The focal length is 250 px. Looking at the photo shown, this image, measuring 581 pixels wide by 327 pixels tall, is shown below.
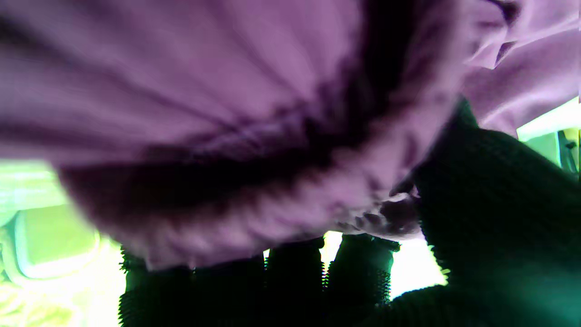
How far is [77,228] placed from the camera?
38.5cm

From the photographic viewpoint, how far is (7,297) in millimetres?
336

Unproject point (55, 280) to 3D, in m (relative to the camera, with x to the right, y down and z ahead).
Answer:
(-0.341, 0.167, 0.359)

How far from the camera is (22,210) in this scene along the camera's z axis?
364 mm

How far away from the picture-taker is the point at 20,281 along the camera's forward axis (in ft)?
1.137

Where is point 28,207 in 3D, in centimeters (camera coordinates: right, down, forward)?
(-35.2, 5.6, 33.3)

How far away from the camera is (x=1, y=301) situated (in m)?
0.331

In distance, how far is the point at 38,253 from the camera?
1.173ft

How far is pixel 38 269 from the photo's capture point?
1.159 feet

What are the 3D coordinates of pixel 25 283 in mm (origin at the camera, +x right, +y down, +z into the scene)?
(-375, 168, 347)

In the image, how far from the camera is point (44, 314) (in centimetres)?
34.2

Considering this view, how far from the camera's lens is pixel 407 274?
1.812 ft
